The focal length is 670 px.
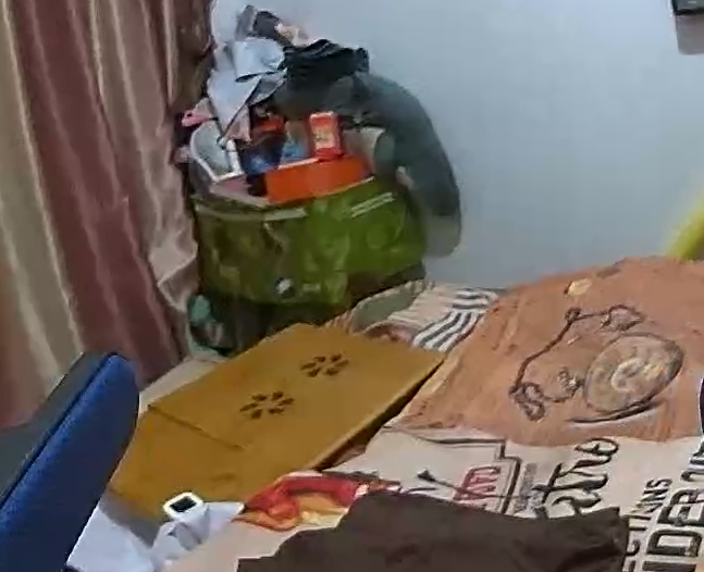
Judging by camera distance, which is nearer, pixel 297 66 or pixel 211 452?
pixel 211 452

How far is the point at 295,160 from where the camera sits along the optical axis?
187.5 centimetres

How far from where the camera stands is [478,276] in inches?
81.26

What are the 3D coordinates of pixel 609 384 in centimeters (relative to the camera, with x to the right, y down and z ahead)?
(32.3, 13.3, 80.6)

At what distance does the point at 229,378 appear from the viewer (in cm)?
109.5

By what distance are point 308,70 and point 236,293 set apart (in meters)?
0.728

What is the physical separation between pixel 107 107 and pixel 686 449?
71.27 inches

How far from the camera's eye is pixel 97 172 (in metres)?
1.832

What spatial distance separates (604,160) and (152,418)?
1293 millimetres

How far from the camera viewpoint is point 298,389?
1.031m

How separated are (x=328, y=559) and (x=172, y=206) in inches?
68.14

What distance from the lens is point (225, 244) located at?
202.7cm

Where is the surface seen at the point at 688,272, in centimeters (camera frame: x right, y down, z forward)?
(51.1, -0.7, 93.8)

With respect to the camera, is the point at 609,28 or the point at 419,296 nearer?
the point at 419,296

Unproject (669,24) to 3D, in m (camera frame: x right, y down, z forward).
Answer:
(0.775, -0.622, 1.414)

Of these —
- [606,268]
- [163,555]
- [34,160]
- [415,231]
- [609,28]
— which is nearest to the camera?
[163,555]

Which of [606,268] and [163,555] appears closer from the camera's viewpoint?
[163,555]

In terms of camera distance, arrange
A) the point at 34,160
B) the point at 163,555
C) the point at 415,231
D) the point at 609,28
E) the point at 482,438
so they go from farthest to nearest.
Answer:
the point at 415,231 > the point at 34,160 > the point at 609,28 > the point at 482,438 > the point at 163,555

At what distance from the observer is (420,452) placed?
77.1cm

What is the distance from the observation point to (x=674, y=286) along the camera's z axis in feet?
2.992

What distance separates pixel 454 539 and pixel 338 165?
4.730 ft

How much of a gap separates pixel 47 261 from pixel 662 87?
5.508ft

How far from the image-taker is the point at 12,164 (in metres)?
1.634
